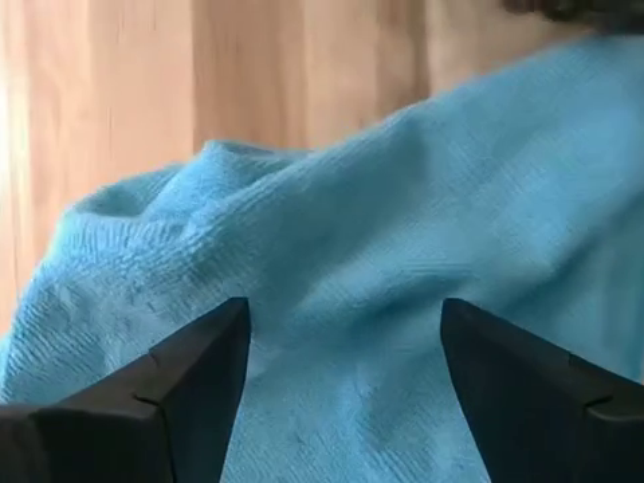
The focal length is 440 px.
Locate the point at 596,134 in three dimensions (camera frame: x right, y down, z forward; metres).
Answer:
(0.080, -0.031, 0.128)

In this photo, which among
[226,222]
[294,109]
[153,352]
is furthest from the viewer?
[294,109]

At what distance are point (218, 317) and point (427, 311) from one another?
6.6cm

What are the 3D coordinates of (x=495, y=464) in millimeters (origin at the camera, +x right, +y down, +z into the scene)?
(33, 42, 82)

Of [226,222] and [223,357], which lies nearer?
[223,357]

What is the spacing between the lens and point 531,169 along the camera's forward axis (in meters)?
0.128

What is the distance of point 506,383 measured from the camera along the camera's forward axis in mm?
78

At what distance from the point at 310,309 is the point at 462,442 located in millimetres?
59

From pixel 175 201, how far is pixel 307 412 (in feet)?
0.252

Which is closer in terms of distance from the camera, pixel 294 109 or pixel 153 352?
pixel 153 352

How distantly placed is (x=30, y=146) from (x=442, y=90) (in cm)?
16.3

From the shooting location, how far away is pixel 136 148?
0.167 metres

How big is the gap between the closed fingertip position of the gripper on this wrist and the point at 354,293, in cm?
1.6

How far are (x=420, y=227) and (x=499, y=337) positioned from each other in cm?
5.2

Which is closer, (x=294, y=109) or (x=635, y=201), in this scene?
(x=635, y=201)

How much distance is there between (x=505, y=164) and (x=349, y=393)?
83mm

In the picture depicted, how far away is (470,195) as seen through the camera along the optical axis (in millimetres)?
130

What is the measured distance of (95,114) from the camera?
17.0cm

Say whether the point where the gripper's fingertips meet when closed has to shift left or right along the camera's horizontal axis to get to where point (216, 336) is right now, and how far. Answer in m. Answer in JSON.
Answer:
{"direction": "left", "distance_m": 0.027}

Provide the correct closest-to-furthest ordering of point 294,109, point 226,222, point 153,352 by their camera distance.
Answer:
1. point 153,352
2. point 226,222
3. point 294,109

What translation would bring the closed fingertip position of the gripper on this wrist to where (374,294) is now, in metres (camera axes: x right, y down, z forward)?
(0.008, -0.005, 0.015)

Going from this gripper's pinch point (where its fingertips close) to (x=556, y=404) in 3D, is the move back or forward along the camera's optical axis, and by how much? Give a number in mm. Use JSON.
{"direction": "back", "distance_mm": 44}

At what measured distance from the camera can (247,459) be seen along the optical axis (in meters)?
0.133

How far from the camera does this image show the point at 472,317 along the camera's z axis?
93mm

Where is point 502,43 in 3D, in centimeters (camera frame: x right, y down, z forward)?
(6.1, -6.7, 14.9)

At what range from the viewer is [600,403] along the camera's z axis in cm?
6.0

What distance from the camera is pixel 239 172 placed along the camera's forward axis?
0.129 m
